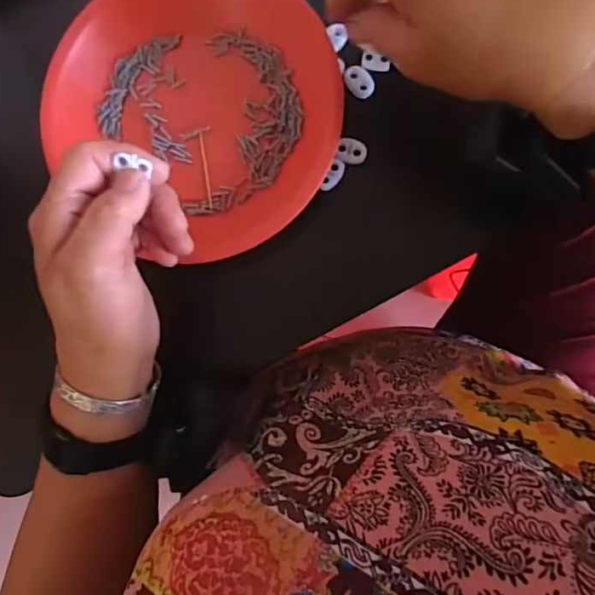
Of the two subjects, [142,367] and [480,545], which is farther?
[142,367]

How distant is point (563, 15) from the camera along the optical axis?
215 millimetres

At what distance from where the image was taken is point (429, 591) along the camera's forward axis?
0.661 ft

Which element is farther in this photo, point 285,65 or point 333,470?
point 285,65

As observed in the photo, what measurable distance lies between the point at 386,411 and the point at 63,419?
0.590 feet

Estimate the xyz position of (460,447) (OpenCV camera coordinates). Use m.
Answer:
(0.073, 0.068, 0.242)

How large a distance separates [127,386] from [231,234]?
118 millimetres

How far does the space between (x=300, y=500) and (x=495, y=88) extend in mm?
208

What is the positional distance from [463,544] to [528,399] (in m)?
0.10

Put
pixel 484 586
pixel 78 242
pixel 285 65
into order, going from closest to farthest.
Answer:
pixel 484 586 < pixel 78 242 < pixel 285 65

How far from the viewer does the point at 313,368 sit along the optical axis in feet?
1.26

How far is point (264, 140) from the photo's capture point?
347mm

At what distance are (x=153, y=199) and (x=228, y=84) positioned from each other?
0.13 metres

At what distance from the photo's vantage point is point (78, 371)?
0.813 ft

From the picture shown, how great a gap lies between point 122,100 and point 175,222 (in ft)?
0.47

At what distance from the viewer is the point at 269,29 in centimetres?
34.7

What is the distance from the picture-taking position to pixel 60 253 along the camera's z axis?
22.7 cm

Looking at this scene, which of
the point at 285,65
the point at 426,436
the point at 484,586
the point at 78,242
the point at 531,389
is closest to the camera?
the point at 484,586

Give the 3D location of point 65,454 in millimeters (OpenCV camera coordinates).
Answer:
(-122, 82, 265)

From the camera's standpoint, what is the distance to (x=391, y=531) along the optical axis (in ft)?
0.73

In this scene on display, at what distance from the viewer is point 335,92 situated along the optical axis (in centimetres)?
32.5

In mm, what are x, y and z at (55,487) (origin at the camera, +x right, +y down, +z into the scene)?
(-139, 109, 290)

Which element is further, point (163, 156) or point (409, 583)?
point (163, 156)
